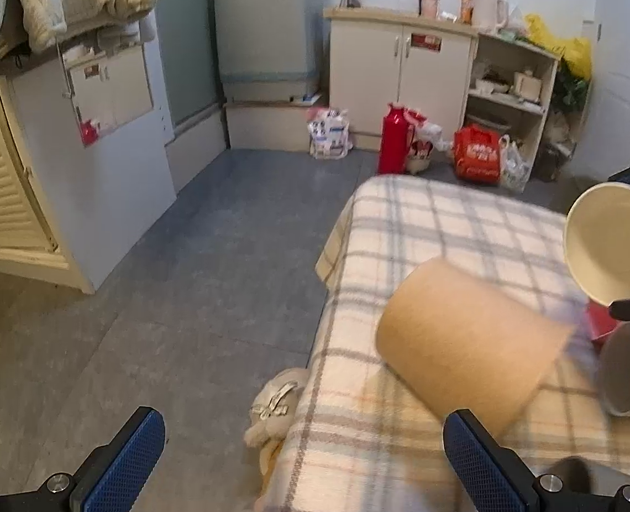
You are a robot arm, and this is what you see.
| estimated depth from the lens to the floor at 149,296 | 963mm |
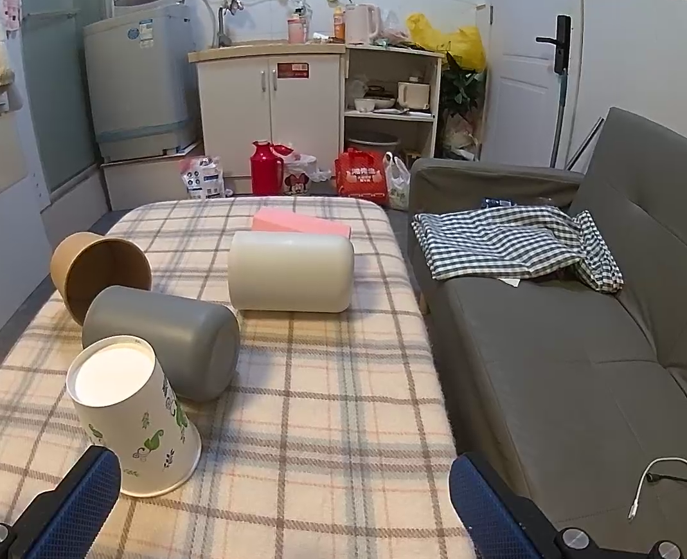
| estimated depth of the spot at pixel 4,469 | 179mm |
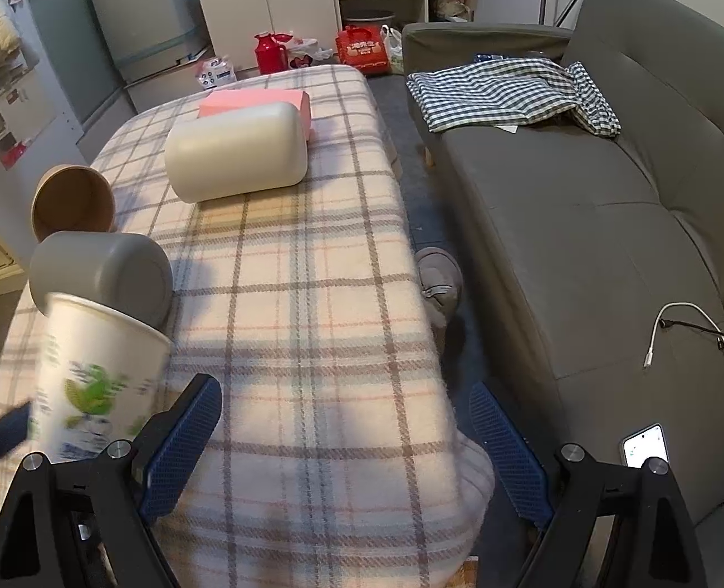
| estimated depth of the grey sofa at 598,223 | 482mm |
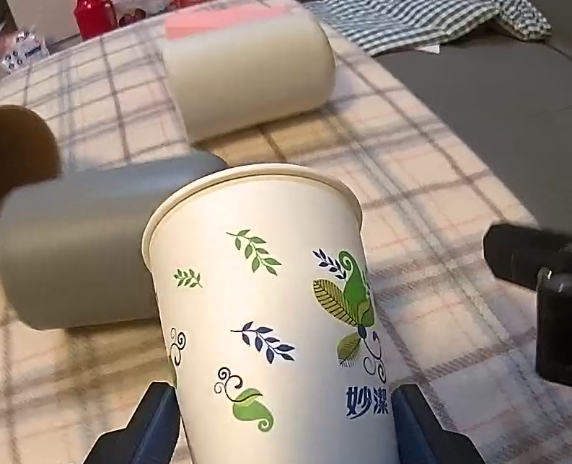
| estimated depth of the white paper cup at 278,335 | 94mm |
